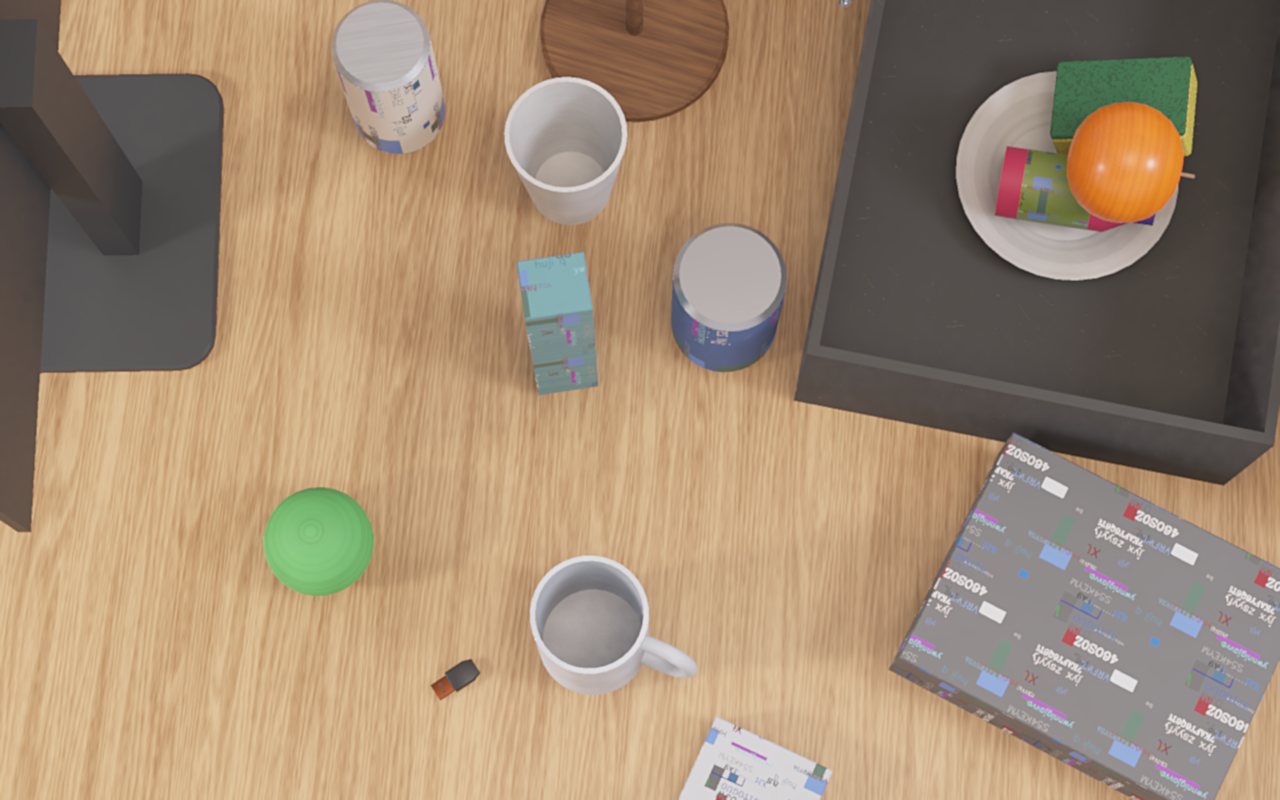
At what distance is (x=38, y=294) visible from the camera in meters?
1.33

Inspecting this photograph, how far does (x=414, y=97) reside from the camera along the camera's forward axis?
1430 millimetres

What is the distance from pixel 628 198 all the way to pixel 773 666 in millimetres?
347

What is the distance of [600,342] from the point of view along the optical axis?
1482mm

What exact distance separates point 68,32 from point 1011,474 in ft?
2.44

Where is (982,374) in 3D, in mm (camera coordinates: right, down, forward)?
(237, -18, 1473)

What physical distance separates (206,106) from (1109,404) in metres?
0.67

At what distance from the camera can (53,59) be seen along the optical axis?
127.3cm

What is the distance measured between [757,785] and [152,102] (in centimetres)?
64.3

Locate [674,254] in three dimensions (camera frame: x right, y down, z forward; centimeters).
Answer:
(2.4, -10.3, 149.8)

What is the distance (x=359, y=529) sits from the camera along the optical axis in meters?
1.39

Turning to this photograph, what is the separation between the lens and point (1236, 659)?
1.36 meters

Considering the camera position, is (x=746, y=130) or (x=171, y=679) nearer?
(x=171, y=679)

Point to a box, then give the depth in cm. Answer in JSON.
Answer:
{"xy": [559, 322], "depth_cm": 131.1}

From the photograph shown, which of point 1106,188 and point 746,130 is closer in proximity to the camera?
point 1106,188

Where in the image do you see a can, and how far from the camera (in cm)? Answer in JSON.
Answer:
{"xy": [727, 296], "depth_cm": 137.5}

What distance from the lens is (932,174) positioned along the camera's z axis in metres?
1.51

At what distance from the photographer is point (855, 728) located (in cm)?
141.4
